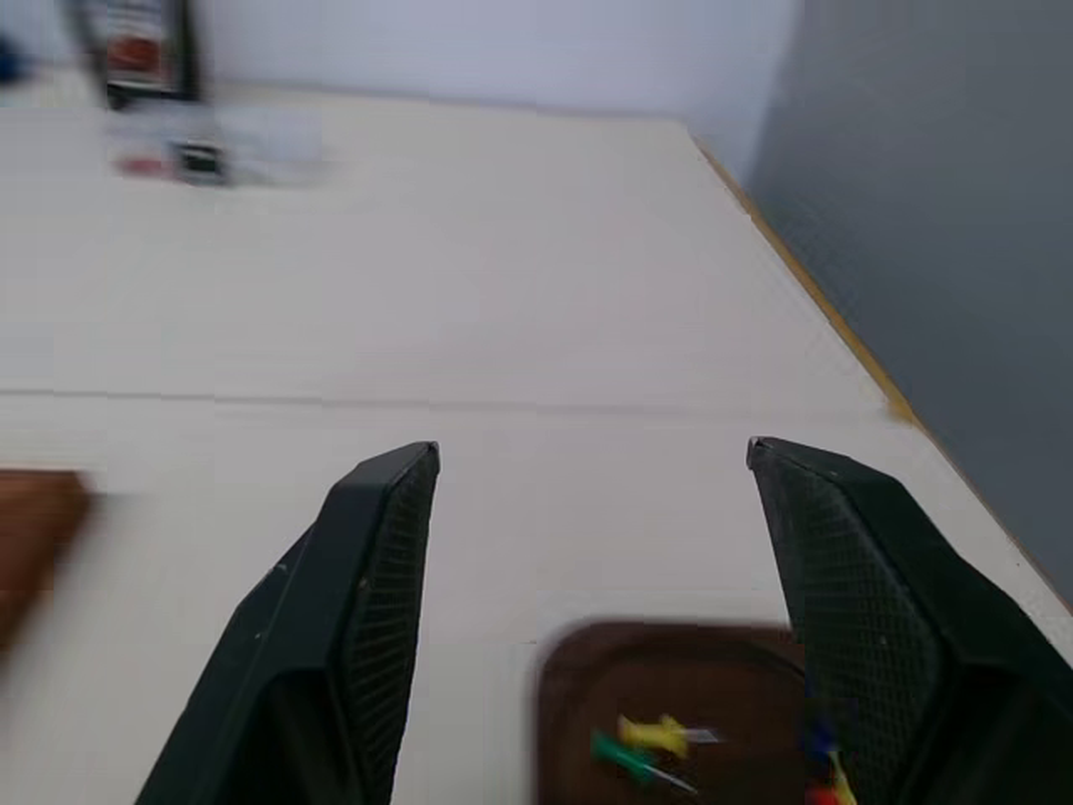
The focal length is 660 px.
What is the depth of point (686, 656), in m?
0.185
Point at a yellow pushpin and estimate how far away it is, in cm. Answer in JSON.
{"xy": [668, 737], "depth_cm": 16.9}
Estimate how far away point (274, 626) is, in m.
0.061
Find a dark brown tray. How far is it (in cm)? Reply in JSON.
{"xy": [587, 696], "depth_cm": 17.8}
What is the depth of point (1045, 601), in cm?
23.1
